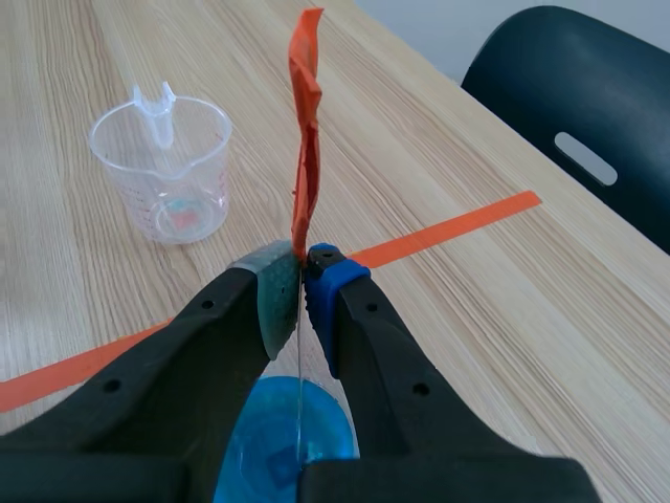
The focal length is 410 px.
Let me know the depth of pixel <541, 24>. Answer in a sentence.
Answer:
The camera is 58.3 cm from pixel <541, 24>.
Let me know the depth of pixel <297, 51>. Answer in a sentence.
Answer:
The camera is 9.9 cm from pixel <297, 51>.
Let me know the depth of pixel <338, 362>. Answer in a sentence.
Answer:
The camera is 10.4 cm from pixel <338, 362>.
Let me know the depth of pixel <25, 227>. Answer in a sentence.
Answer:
The camera is 32.6 cm from pixel <25, 227>.
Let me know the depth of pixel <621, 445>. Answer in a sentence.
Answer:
The camera is 26.6 cm from pixel <621, 445>.
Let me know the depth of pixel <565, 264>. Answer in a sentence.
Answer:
The camera is 36.2 cm from pixel <565, 264>.
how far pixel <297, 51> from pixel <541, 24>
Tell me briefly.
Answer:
~63.2 cm
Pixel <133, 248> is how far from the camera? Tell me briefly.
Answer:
Roughly 32.4 cm.
